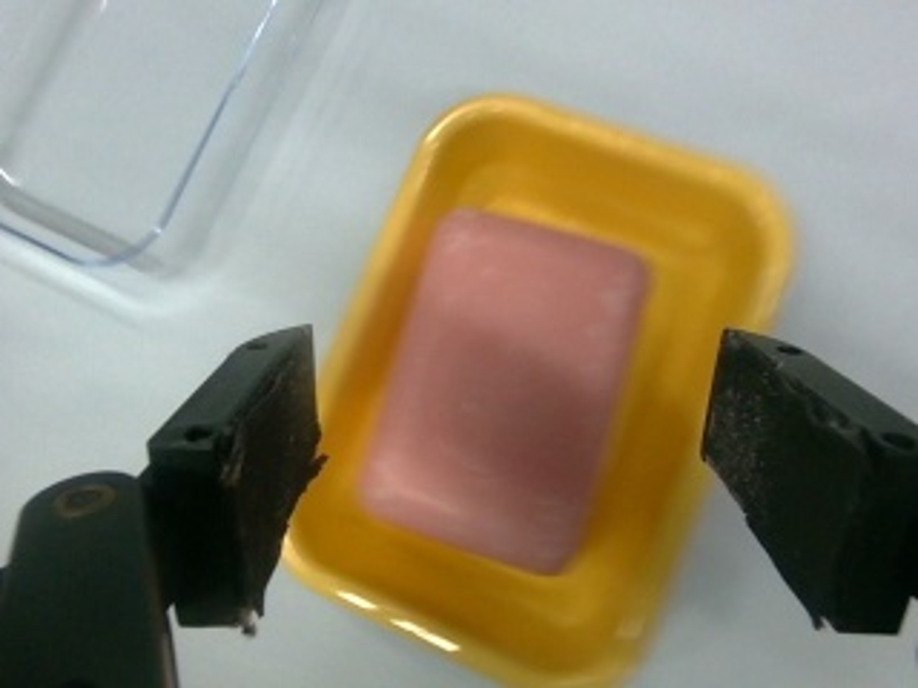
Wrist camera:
On the screen, to get to the yellow soap dish at (520, 161), which vertical direction does the pink soap bar need to take?
Up
is the pink soap bar narrow enough for a gripper opening of 2.8 cm? Write 1 for yes and 0 for no.
0
